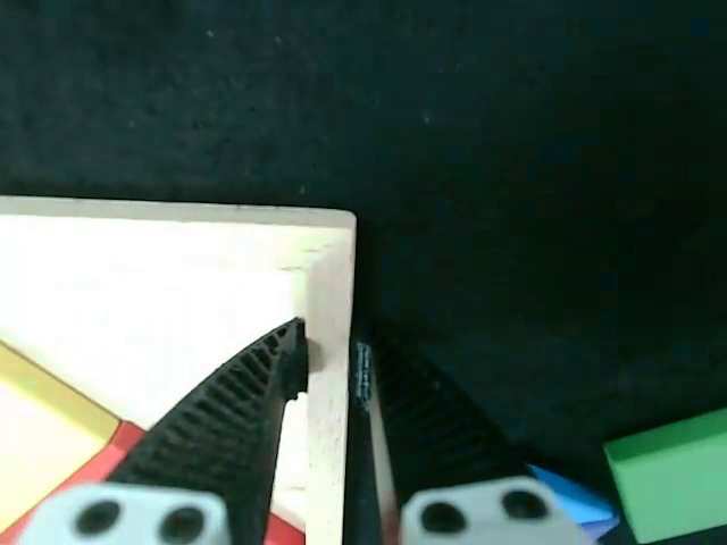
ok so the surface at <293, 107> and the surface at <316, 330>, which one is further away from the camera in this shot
the surface at <316, 330>
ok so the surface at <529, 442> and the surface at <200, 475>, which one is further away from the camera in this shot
the surface at <529, 442>
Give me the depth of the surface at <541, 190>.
0.10 m
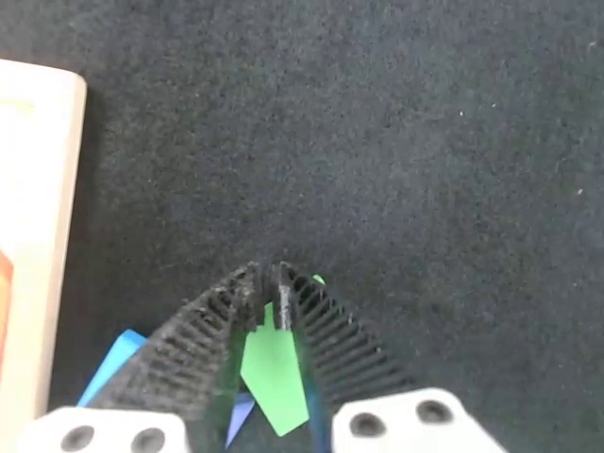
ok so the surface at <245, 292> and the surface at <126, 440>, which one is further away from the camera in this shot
the surface at <245, 292>
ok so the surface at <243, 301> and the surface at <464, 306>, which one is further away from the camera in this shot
the surface at <464, 306>
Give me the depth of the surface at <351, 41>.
0.13 m
